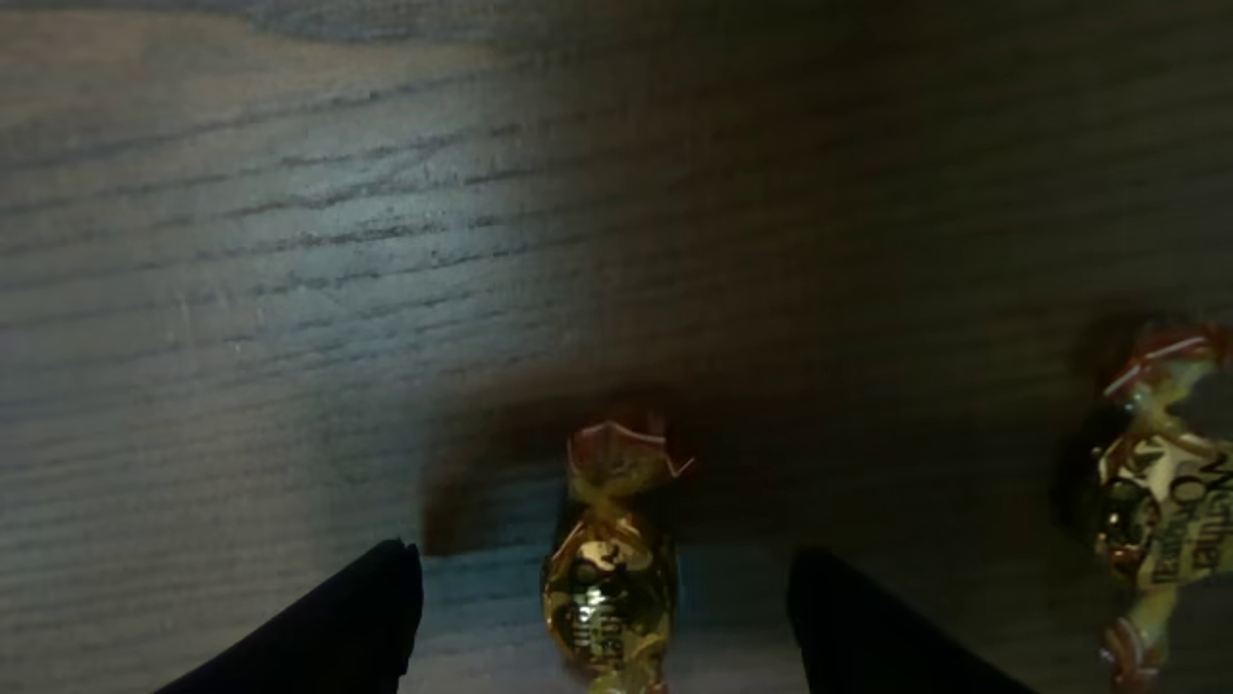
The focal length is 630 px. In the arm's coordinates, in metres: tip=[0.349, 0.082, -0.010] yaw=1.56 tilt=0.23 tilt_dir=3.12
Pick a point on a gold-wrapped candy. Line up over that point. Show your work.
Gold-wrapped candy: pixel (613, 550)
Going straight down, the gripper lands at: (614, 546)
Error right in the image: about 0.000 m
Error up in the image: about 0.005 m
Image right, in the arm's axes = (cos(yaw), sin(yaw)) = (cos(1.56), sin(1.56)) = (0.011, 1.000)
Image up, in the arm's axes = (-sin(yaw), cos(yaw)) = (-1.000, 0.011)
Move = error right * image right + error up * image up = 0.000 * (0.011, 1.000) + 0.005 * (-1.000, 0.011) = (-0.005, 0.000) m
Goal = tip + move = (0.349, 0.082) + (-0.005, 0.000) = (0.344, 0.082) m
Length of the move = sqrt((-0.005)^2 + 0.000^2) = 0.005 m
Lined up already (within 0.02 m)? 0.005 < 0.02, so yes
